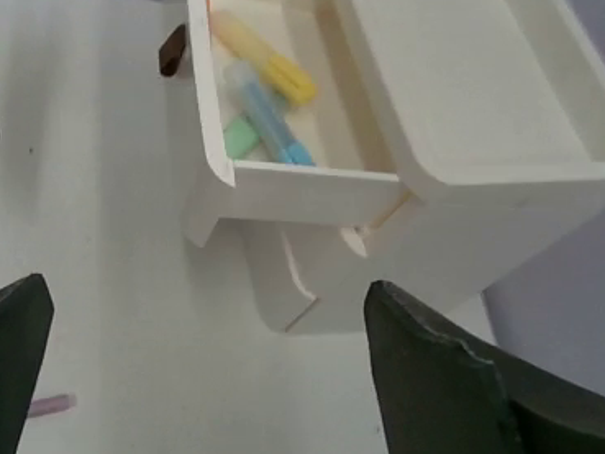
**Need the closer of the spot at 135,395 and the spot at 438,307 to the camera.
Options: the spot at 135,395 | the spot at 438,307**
the spot at 135,395

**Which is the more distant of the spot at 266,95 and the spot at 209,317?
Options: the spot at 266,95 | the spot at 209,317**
the spot at 209,317

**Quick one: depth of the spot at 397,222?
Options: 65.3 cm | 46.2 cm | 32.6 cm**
46.2 cm

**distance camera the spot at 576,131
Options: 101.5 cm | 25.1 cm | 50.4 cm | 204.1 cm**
50.4 cm

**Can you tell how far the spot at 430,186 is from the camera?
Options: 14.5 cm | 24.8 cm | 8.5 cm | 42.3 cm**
42.3 cm

